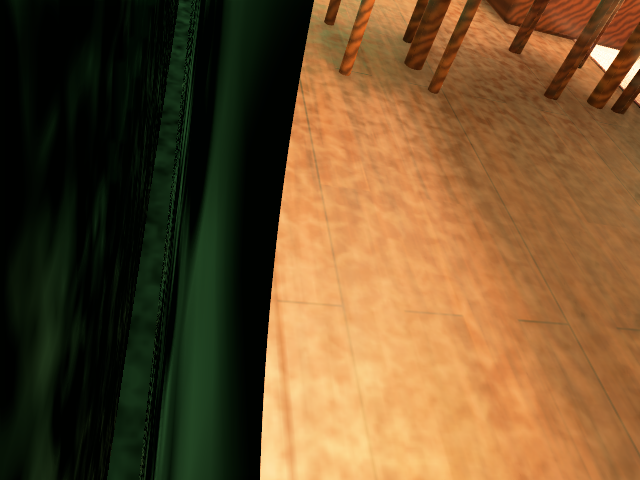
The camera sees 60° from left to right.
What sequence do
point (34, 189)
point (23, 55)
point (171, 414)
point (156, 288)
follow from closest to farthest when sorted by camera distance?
point (171, 414) < point (23, 55) < point (34, 189) < point (156, 288)

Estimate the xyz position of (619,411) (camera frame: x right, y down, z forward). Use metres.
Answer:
(0.574, 0.329, 1.055)

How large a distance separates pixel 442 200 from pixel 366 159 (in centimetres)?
22.5

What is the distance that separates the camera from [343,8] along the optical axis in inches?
86.81

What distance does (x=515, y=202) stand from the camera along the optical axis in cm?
150.0

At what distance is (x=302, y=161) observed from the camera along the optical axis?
136.3cm

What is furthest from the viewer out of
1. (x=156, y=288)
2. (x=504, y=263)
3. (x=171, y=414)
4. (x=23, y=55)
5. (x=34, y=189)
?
(x=504, y=263)

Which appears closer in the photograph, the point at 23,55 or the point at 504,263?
the point at 23,55

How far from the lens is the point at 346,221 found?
1.242 m

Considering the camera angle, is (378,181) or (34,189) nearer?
(34,189)

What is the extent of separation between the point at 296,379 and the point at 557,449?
0.471 meters

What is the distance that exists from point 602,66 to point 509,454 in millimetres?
2224

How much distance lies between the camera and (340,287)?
3.572 feet

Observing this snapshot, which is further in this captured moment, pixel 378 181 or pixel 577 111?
pixel 577 111

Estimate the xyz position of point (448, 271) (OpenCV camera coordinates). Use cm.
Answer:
(28.4, 7.0, 121.4)

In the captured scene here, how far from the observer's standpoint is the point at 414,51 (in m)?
1.923

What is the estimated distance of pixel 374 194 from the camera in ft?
4.417

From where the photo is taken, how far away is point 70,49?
7.14 inches

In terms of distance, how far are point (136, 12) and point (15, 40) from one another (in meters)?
0.304

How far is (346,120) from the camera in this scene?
5.146 ft

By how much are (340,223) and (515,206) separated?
0.547 metres

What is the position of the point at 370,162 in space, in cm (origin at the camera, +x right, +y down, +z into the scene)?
(13.3, -20.4, 144.5)

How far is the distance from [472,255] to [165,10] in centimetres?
82.8
